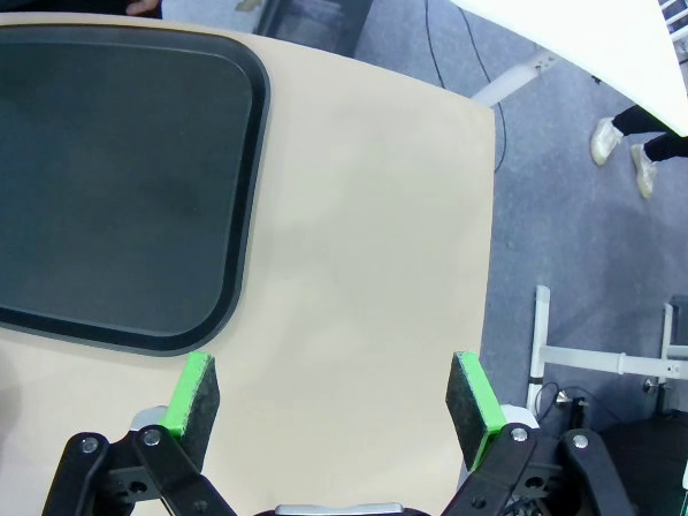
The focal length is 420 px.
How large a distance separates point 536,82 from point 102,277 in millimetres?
1685

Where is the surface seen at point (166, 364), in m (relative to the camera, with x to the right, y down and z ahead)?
(-0.137, 0.082, 0.293)

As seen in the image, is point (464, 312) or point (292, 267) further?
point (464, 312)

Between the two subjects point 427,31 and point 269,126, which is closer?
point 269,126

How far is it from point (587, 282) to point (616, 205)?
40.7cm

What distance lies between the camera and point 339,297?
0.338 m

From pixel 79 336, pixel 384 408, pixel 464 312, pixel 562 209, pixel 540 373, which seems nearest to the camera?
pixel 79 336

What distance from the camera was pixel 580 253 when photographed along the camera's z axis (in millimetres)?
1421

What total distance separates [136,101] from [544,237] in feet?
4.582

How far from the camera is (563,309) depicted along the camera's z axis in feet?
4.502

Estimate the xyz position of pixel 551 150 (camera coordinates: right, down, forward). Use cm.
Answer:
(80.0, -41.8, 142.9)

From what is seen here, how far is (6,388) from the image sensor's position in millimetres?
249

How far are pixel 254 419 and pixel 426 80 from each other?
4.337 ft

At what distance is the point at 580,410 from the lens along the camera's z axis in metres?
1.306

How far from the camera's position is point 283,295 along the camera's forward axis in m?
0.325

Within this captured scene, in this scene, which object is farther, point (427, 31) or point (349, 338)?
point (427, 31)

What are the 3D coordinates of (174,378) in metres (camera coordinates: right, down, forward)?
(-0.132, 0.093, 0.294)

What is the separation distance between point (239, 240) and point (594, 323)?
1560mm

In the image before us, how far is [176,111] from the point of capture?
0.309m

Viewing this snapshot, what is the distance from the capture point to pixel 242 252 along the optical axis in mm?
305

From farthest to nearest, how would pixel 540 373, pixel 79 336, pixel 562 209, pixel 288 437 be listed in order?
pixel 562 209
pixel 540 373
pixel 288 437
pixel 79 336

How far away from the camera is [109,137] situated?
0.957 ft

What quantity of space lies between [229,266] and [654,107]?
2.250 feet
